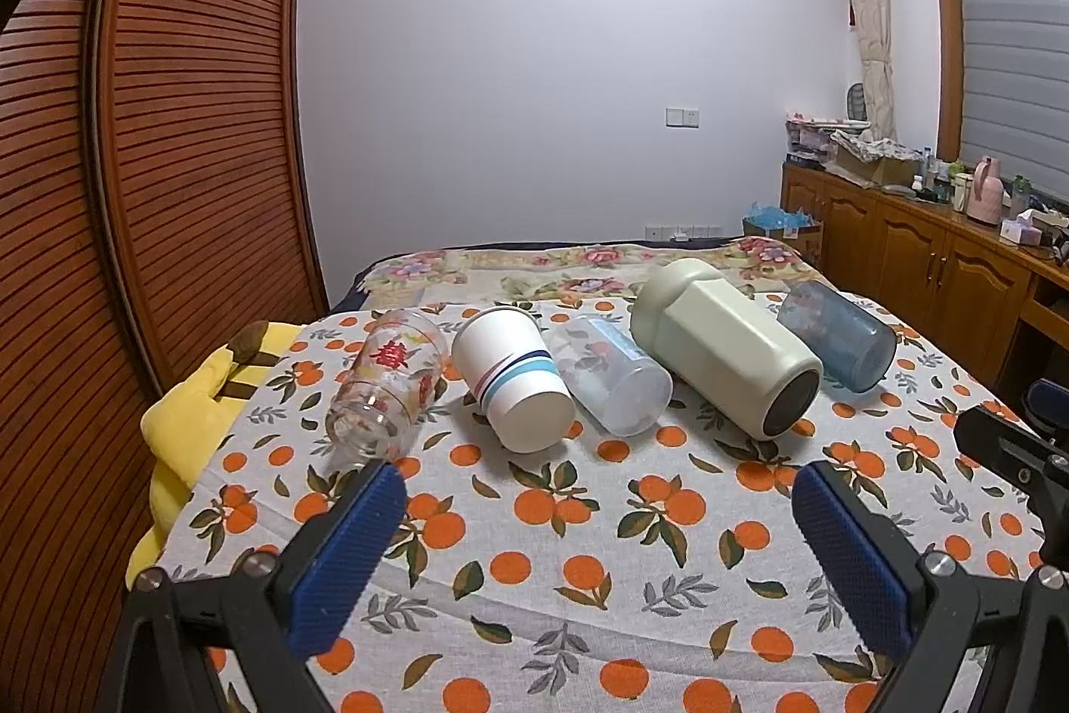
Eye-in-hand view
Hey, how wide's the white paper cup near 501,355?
About 55 millimeters
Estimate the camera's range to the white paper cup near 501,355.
About 291 millimeters
